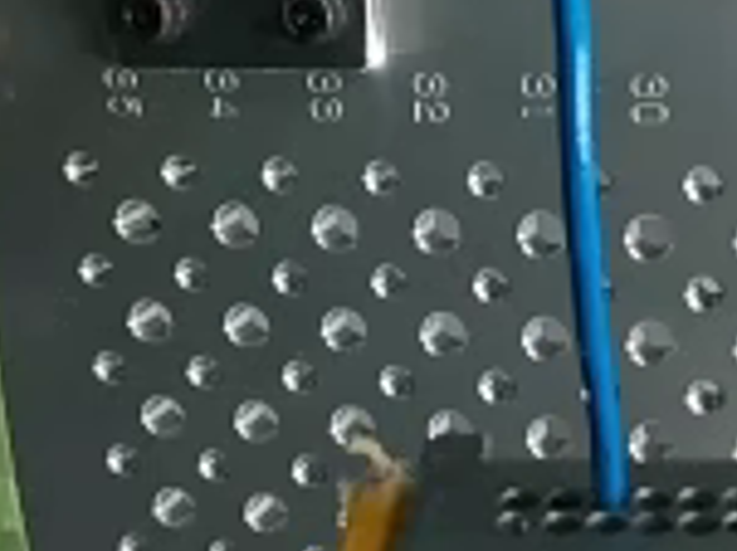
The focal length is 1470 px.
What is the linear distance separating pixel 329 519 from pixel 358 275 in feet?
0.172

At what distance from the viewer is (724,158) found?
0.249m

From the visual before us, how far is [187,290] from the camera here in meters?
0.295

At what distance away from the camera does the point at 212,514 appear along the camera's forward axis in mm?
308

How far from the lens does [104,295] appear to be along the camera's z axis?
301 millimetres

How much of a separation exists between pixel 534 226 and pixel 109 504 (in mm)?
112

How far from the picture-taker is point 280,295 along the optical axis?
288 millimetres

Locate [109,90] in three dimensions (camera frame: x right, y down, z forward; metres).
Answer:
(-0.047, -0.034, 0.288)

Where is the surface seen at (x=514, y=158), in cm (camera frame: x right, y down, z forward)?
(2.6, -2.1, 26.3)

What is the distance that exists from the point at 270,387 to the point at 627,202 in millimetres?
82

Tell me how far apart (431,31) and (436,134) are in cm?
1.8

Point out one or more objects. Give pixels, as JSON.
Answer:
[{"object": "thin blue cable", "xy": [578, 114]}]

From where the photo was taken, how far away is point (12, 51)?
29.3 centimetres

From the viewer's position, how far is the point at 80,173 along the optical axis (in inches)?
11.64

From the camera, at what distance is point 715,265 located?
0.255 m
